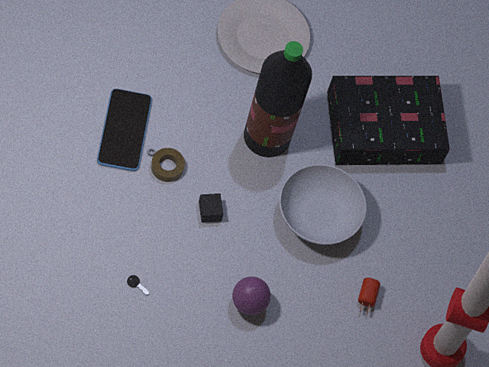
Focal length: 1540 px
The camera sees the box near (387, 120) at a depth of 9 ft.
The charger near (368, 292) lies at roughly 9 ft from the camera.
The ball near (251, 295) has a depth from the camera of 9 ft.
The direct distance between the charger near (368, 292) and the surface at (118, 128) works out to 2 ft.
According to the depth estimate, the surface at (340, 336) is 9 ft from the camera.
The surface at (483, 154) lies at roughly 9 ft from the camera.
